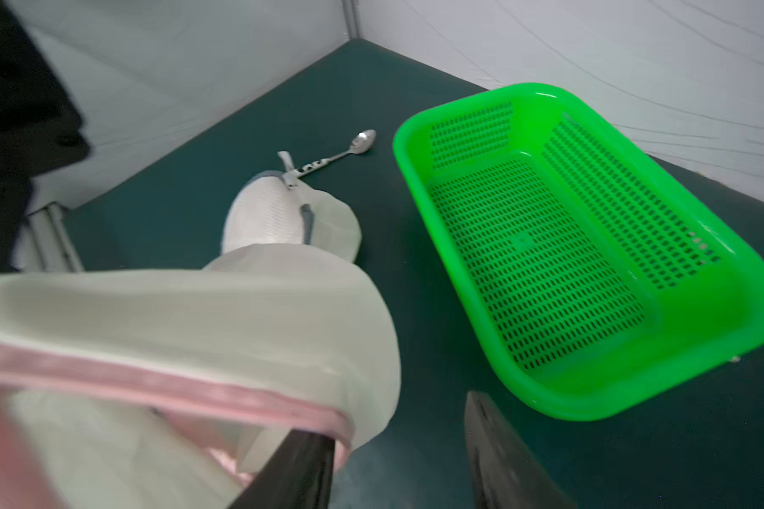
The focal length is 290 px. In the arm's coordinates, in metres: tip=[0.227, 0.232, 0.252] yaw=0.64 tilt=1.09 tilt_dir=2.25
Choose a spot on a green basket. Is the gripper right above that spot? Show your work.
Green basket: at (614, 292)
Spot straight below the gripper: (413, 449)
Error right in the picture ≈ 0.258 m
Error up in the picture ≈ 0.159 m
Picture right, in the arm's axes = (cos(yaw), sin(yaw)) = (cos(0.64), sin(0.64)) = (0.802, 0.597)
Picture up, in the arm's axes = (-sin(yaw), cos(yaw)) = (-0.597, 0.802)
Move = error right * picture right + error up * picture up = 0.258 * (0.802, 0.597) + 0.159 * (-0.597, 0.802) = (0.112, 0.282) m
Target = tip + move = (0.227, 0.232) + (0.112, 0.282) = (0.339, 0.514) m
Length of the move = sqrt(0.112^2 + 0.282^2) = 0.303 m
Lined up (within 0.02 m)? 0.303 >= 0.02, so no
